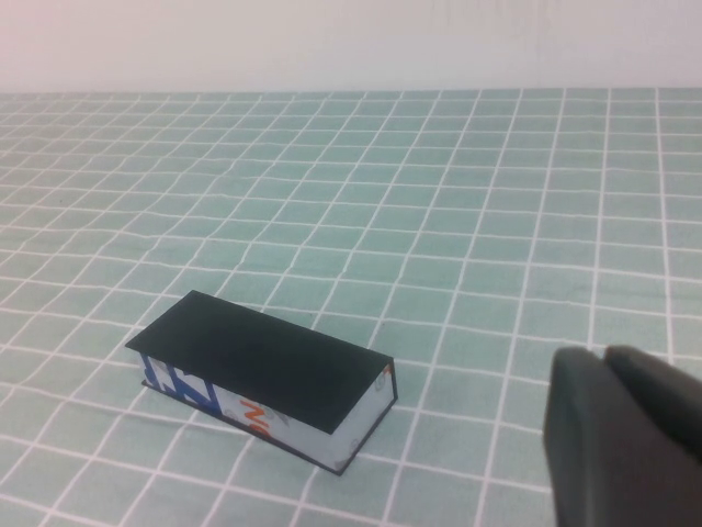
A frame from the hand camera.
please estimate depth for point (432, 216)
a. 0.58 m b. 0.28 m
a. 0.58 m

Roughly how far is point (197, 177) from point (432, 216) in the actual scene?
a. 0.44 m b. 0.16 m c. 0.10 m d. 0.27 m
d. 0.27 m

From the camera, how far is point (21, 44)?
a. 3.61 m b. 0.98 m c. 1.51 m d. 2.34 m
b. 0.98 m

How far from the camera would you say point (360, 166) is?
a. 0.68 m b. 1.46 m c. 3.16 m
a. 0.68 m

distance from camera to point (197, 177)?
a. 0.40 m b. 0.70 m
b. 0.70 m

